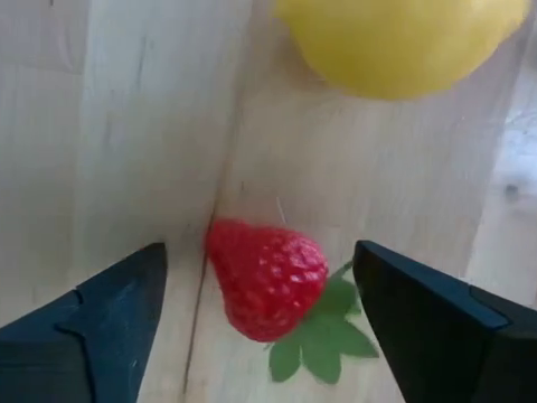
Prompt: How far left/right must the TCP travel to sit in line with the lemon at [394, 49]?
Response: Right: 0.9 inches

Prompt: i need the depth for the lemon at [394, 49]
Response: 3.0 inches

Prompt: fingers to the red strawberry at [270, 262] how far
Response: 0.7 inches

